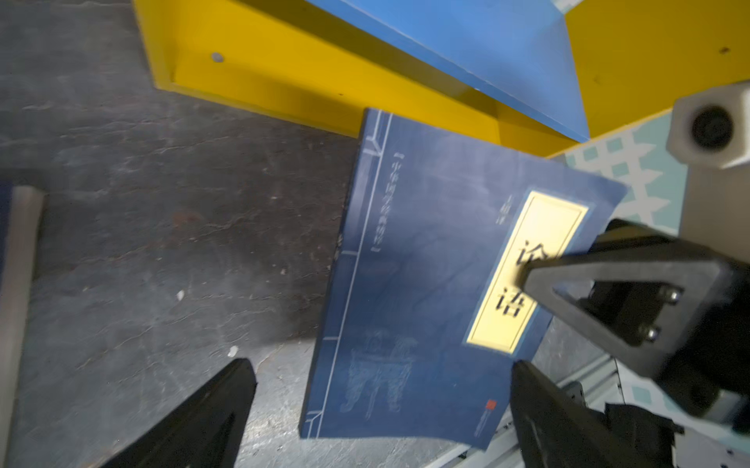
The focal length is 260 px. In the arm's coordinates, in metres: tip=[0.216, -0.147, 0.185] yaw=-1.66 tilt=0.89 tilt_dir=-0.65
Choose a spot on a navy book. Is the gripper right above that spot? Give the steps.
Navy book: at (426, 284)
Going straight down, the gripper lands at: (317, 350)
Offset right in the image ~ 0.045 m
Offset up in the image ~ 0.032 m
Image right, in the arm's axes = (cos(yaw), sin(yaw)) = (cos(-1.66), sin(-1.66)) = (-0.089, -0.996)
Image up, in the arm's axes = (-sin(yaw), cos(yaw)) = (0.996, -0.089)
Move = offset right * image right + offset up * image up = 0.045 * (-0.089, -0.996) + 0.032 * (0.996, -0.089) = (0.028, -0.048) m
Goal = tip + move = (0.216, -0.147) + (0.028, -0.048) = (0.244, -0.195) m
Distance to move = sqrt(0.028**2 + (-0.048)**2) = 0.056 m
Lined up (within 0.02 m)? 0.056 >= 0.02, so no
